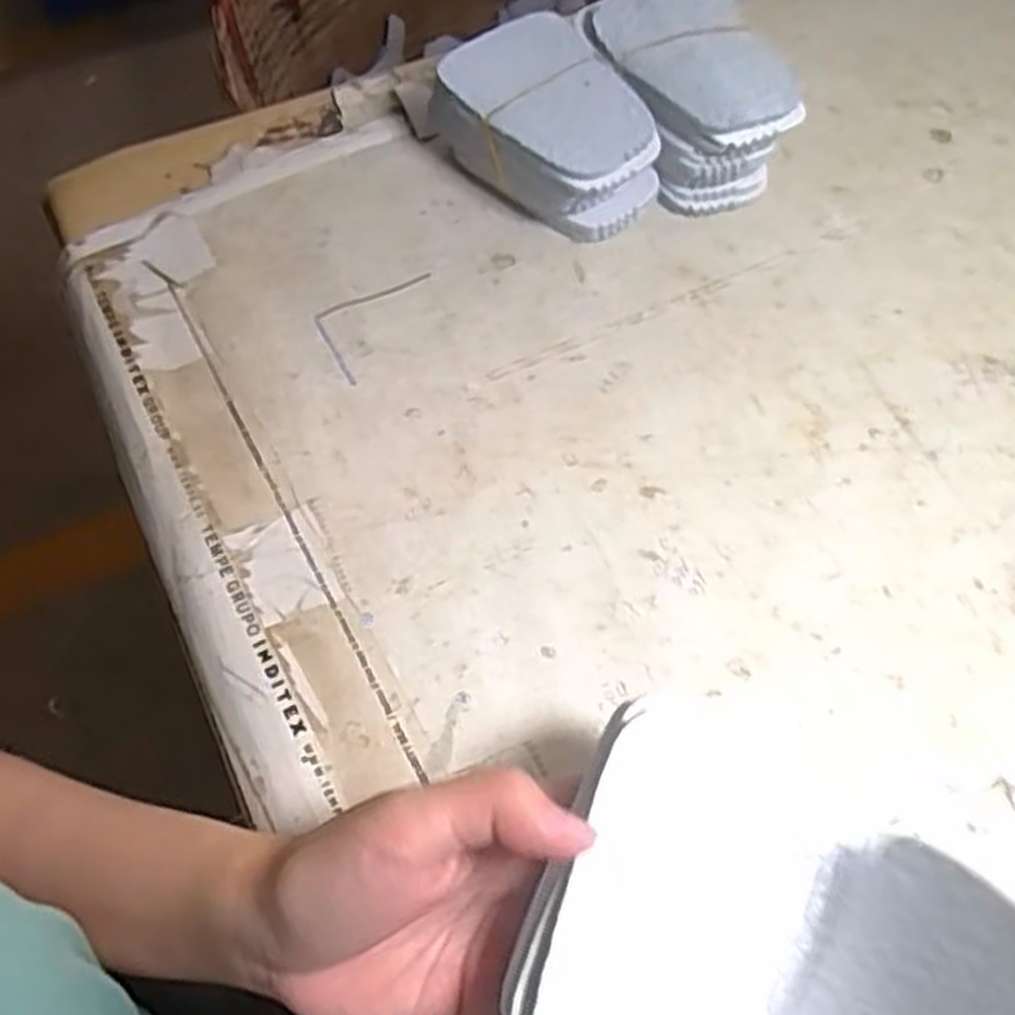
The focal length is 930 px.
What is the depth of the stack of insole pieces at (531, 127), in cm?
44.6
